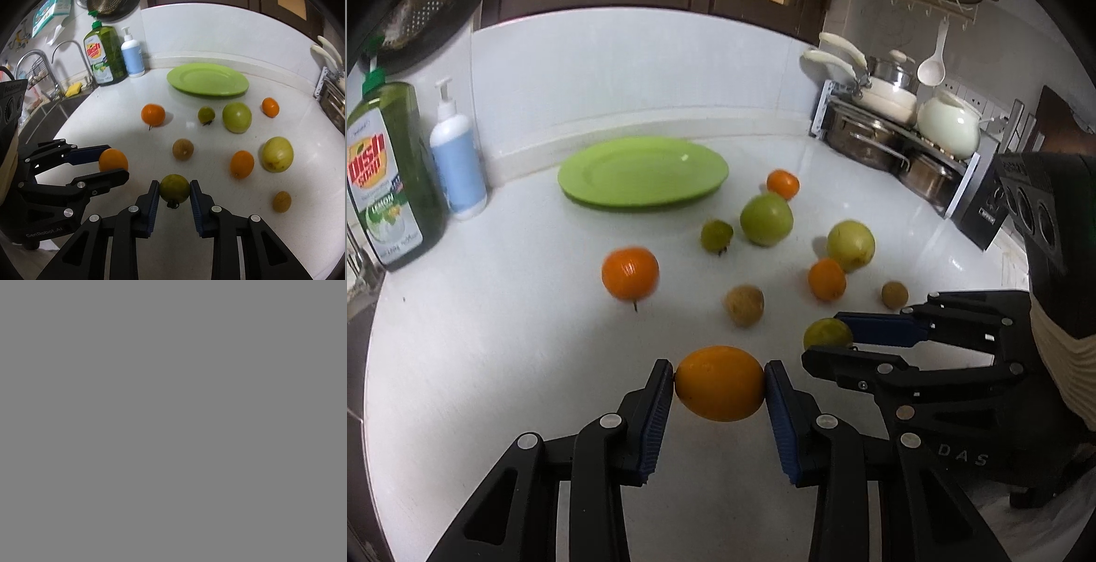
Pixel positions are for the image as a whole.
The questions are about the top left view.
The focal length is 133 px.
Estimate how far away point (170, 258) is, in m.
0.11
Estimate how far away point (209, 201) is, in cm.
8.8
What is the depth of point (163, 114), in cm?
21.4
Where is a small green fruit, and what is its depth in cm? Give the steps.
Pixel: (174, 188)
Edges: (165, 176), (183, 202)
Size in the image = sqrt((183 - 165)^2 + (202 - 176)^2) = 32 px
Actual size: about 2.8 cm
Depth = focal length * actual size / size in the image = 133 * 2.8 / 32 = 11.6 cm
